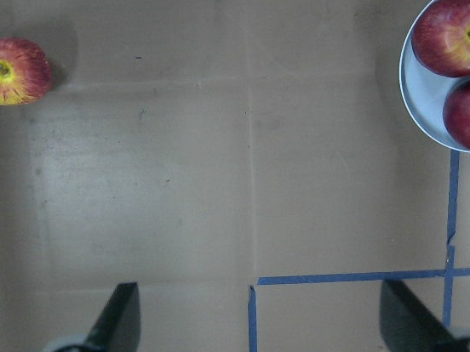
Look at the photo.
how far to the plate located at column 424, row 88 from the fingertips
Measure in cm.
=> 36.4
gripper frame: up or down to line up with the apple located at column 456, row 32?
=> up
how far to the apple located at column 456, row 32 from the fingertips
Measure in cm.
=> 32.4
